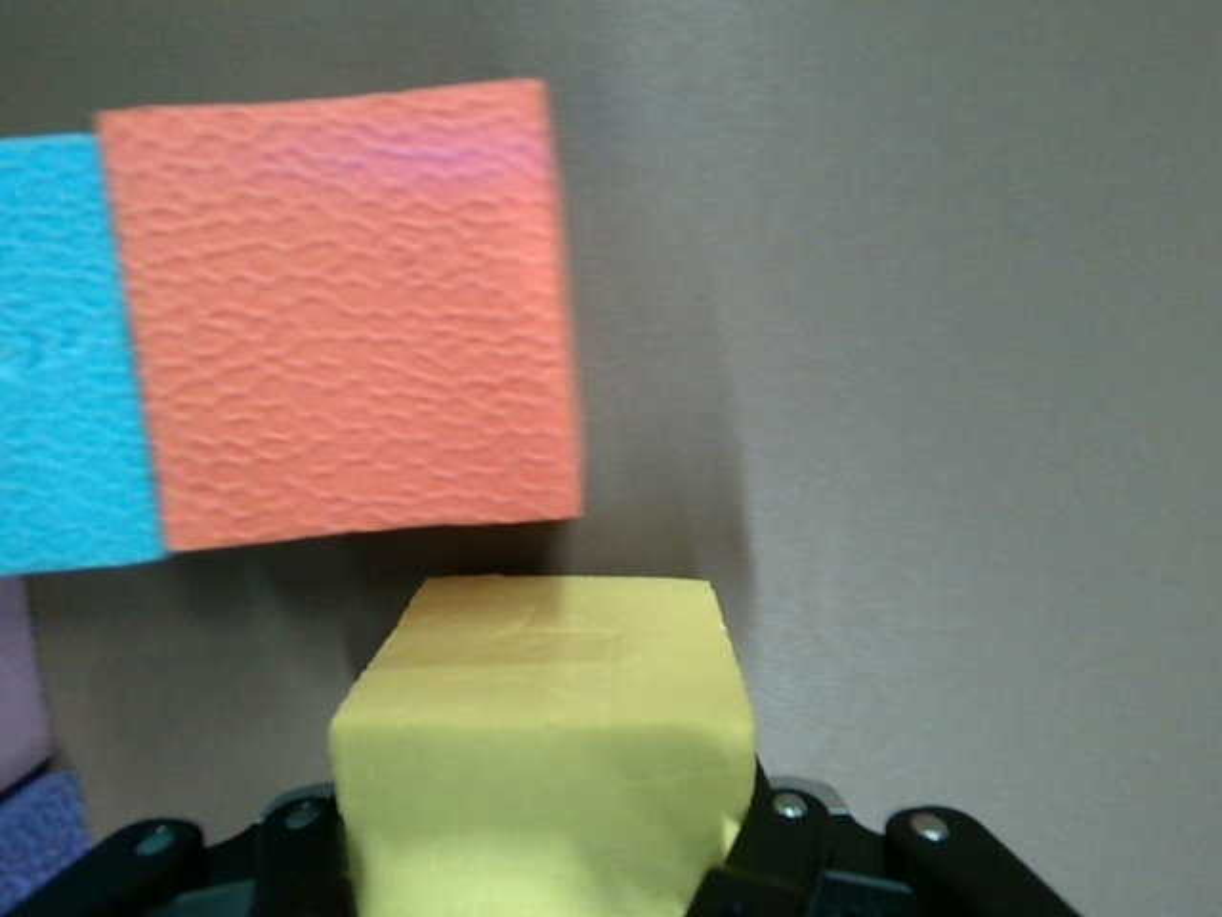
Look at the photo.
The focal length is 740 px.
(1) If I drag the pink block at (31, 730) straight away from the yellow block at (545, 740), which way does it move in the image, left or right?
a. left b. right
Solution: a. left
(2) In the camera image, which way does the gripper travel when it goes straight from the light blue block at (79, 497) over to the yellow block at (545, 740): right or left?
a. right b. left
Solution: a. right
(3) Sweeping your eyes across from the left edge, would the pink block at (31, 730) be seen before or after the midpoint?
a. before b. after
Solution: a. before
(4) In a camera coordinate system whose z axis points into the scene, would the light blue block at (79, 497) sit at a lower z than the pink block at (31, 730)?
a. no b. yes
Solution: b. yes
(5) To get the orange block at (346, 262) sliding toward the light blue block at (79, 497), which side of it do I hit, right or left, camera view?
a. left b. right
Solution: b. right
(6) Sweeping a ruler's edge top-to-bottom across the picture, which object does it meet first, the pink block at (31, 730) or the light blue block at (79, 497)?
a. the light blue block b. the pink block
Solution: a. the light blue block
